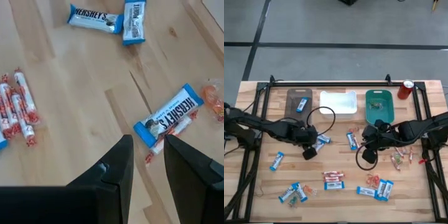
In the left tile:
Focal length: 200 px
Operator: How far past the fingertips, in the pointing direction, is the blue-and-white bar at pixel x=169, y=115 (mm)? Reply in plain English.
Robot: Depth-wise, along the approach, the blue-and-white bar at pixel x=169, y=115 lies in front of the fingers by 138mm.
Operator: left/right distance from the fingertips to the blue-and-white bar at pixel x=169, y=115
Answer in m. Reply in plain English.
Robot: The left-right offset of the blue-and-white bar at pixel x=169, y=115 with respect to the end effector is 0.033m to the right.
